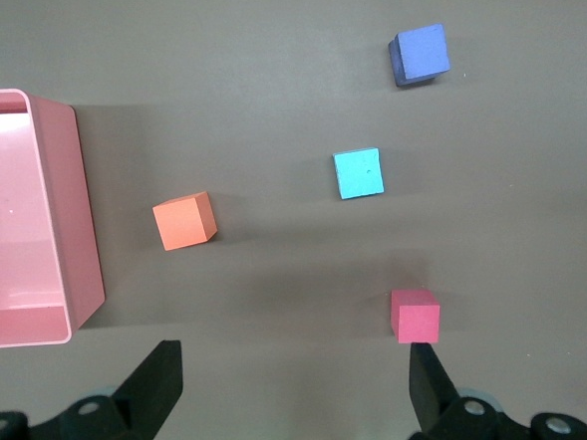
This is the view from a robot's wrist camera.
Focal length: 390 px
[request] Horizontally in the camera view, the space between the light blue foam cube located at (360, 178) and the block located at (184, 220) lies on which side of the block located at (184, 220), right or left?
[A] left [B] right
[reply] B
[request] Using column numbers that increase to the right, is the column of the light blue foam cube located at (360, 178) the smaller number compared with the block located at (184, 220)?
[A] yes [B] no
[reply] B
